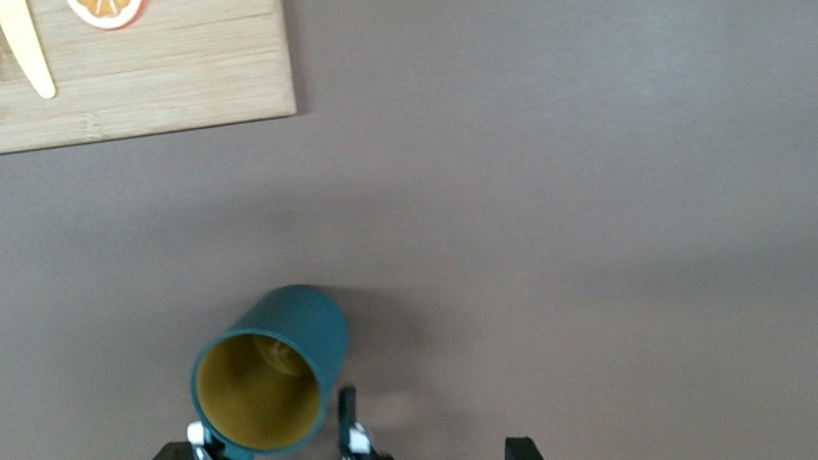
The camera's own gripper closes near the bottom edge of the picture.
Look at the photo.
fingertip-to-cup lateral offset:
Left: 73 millimeters
